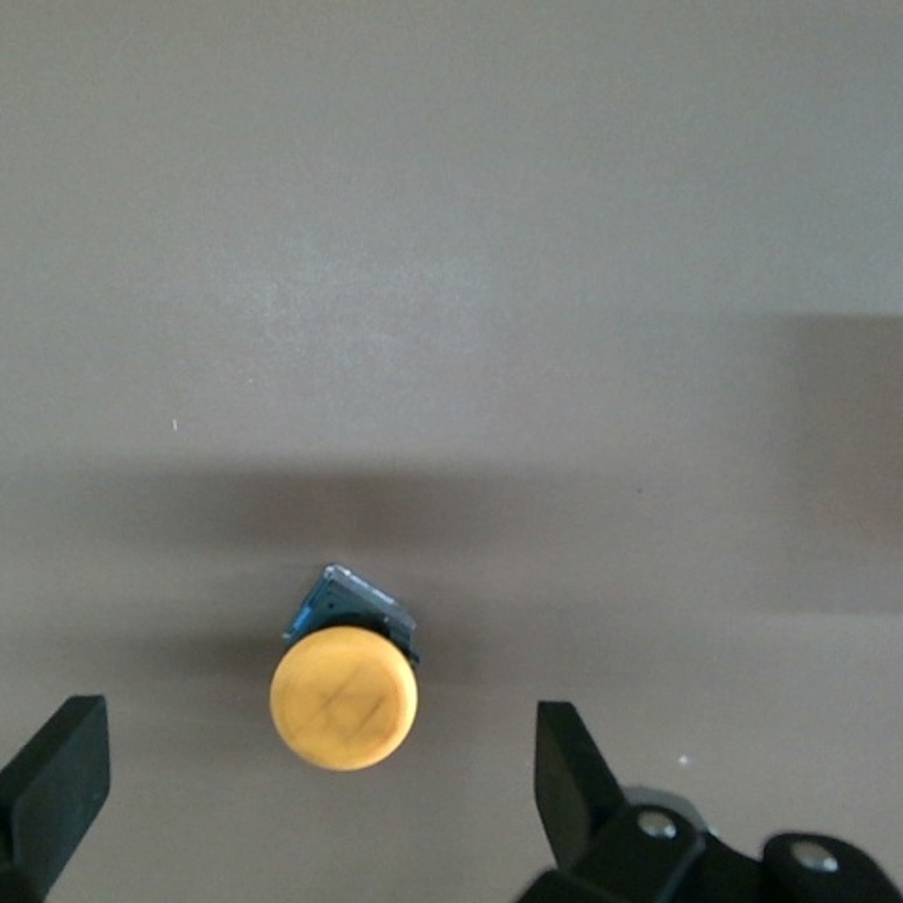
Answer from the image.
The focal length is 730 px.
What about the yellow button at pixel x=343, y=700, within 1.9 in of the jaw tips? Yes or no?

yes

